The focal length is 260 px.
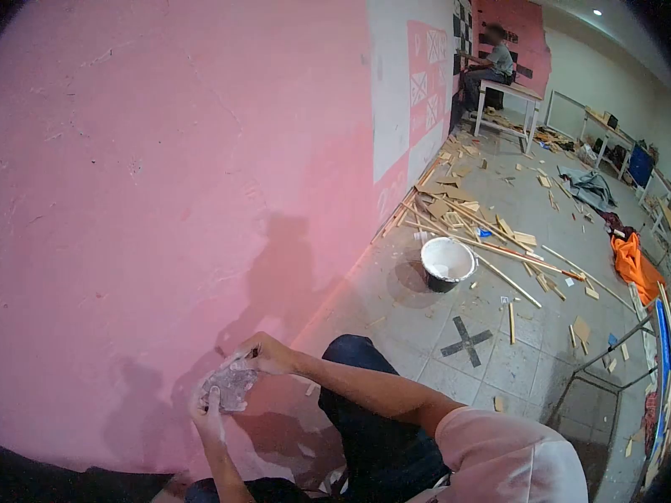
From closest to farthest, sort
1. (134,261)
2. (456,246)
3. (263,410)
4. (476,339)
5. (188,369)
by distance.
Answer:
(134,261)
(188,369)
(263,410)
(476,339)
(456,246)

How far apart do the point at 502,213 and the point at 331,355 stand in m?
1.924

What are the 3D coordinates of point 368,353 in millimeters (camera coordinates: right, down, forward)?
(73, 220, 524)

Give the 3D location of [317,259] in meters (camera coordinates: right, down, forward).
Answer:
(-0.080, 0.035, 1.153)

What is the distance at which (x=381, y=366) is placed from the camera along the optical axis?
504 millimetres

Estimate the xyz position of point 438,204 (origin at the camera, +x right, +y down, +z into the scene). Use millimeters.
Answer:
(783, -365, 1832)

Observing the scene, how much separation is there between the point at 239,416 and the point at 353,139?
138.3 centimetres

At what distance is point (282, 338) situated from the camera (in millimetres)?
1112

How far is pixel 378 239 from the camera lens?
1.652 m

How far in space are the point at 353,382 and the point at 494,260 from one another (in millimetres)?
1460

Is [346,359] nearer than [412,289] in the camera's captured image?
Yes

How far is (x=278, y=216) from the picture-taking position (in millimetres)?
818

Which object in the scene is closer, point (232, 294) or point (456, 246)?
point (232, 294)

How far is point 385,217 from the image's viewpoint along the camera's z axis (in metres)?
1.699

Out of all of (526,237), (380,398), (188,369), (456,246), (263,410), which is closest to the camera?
(380,398)

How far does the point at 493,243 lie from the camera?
5.110ft

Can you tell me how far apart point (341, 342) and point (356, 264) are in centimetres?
98.1

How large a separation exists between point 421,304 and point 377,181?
0.716 metres

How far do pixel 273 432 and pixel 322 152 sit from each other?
128.1 cm

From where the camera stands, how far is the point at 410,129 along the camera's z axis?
1.541m

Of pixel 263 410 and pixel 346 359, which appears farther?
pixel 263 410

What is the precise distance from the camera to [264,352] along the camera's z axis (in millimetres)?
440

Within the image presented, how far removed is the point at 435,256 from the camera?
1.365 meters
